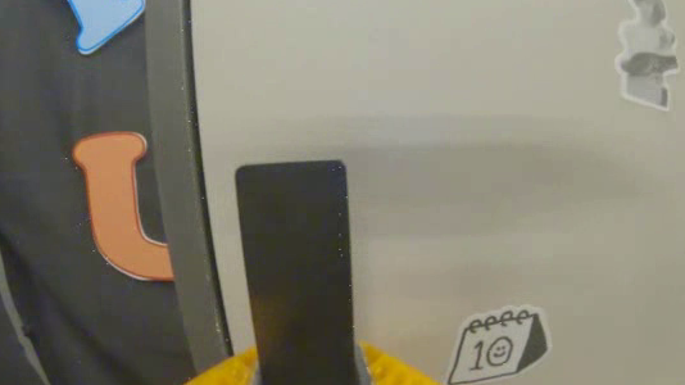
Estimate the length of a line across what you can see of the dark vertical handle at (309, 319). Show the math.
Actual size ≈ 2.8 cm
Edges: (253, 323), (352, 317)
Apparent size = √((352 − 253)² + (323 − 317)²) = 99 px
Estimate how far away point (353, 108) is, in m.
0.133
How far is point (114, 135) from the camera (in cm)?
65.4
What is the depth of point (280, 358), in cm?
11.6
